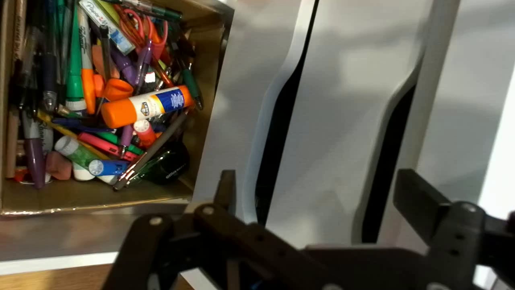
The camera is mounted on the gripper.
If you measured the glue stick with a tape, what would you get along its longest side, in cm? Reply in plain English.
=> Roughly 10.3 cm.
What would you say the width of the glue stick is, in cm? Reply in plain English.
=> I'd put it at 2.7 cm.
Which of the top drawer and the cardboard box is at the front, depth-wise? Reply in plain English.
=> It's the top drawer.
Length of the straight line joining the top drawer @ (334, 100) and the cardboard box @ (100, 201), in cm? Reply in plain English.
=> About 26.1 cm.
